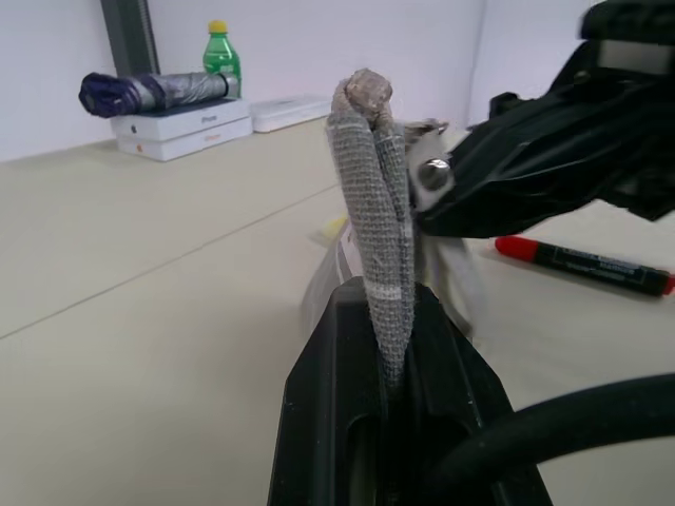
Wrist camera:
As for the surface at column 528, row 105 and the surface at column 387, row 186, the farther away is the surface at column 528, row 105.
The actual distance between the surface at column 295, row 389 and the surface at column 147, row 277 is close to 27.3 centimeters.
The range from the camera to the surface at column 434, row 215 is 10.3 centimeters.
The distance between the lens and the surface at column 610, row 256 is 34.0 centimeters.
